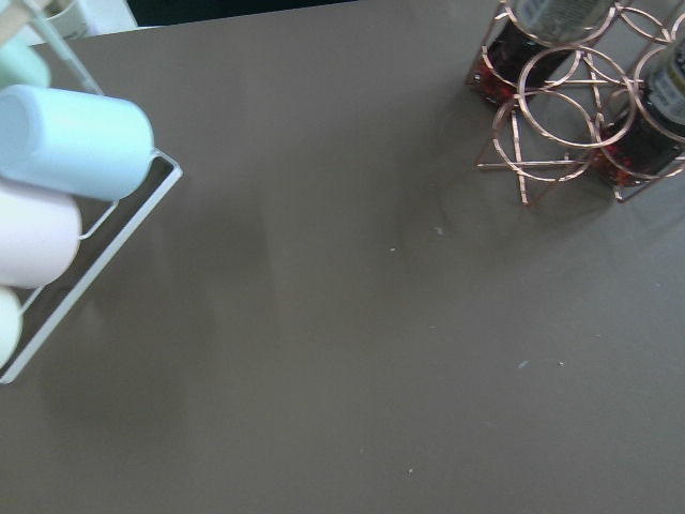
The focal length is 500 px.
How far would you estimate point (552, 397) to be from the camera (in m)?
0.372

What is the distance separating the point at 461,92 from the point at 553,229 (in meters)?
0.153

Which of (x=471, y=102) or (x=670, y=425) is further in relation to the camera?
(x=471, y=102)

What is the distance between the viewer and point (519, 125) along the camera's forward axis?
45.0 cm

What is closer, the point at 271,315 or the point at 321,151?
the point at 271,315

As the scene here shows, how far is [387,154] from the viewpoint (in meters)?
0.441

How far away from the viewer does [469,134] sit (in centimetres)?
44.9

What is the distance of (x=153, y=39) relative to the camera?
1.575 ft

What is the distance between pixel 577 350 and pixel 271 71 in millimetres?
360

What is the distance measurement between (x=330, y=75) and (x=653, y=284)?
332 mm

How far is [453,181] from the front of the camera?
43.3 centimetres

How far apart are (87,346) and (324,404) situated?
0.189 metres

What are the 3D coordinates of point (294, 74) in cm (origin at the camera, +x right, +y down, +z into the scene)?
(-4.5, -17.4, 46.7)

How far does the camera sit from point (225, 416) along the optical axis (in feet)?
1.207

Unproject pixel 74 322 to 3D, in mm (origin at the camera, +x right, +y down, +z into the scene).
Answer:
(-211, 49, 390)

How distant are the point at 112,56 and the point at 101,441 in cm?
34.7

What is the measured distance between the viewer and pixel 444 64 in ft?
1.552

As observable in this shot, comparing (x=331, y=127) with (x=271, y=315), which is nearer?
(x=271, y=315)

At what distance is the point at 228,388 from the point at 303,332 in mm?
69

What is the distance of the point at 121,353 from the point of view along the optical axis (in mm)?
383

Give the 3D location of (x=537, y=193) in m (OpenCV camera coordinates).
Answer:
(0.167, -0.057, 0.428)
